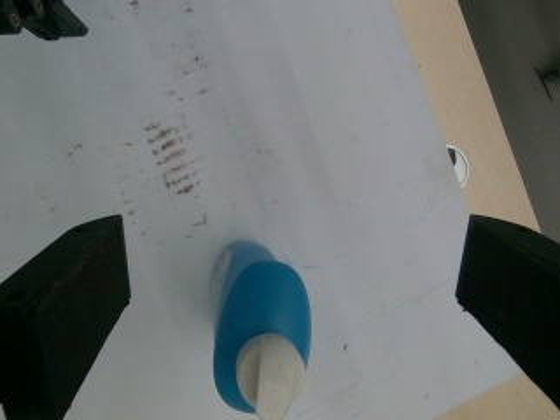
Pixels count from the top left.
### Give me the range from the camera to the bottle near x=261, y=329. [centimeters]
About 19.0 cm

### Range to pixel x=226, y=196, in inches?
About 14.3 in

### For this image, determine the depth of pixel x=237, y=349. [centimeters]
About 19.1 cm

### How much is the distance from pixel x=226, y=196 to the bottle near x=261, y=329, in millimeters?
About 193 mm

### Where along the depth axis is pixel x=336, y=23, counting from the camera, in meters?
About 0.386 m

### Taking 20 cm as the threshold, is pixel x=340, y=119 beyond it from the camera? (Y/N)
Y

